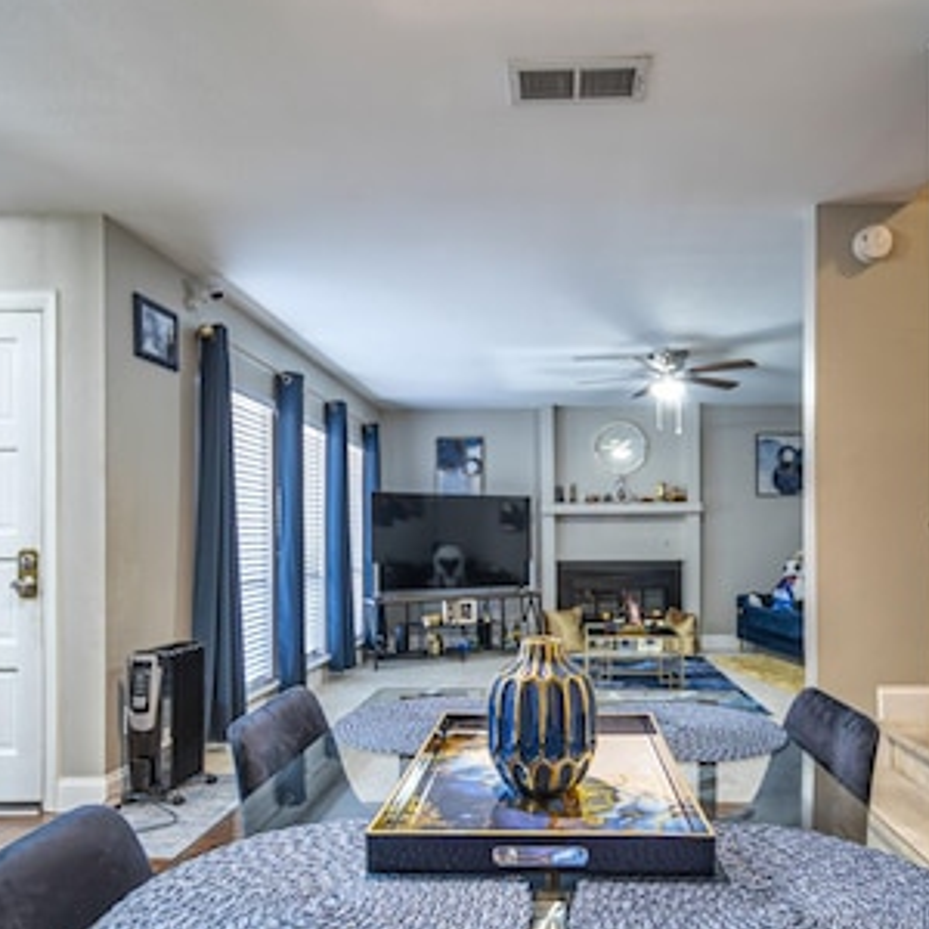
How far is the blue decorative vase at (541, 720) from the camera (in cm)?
117.2
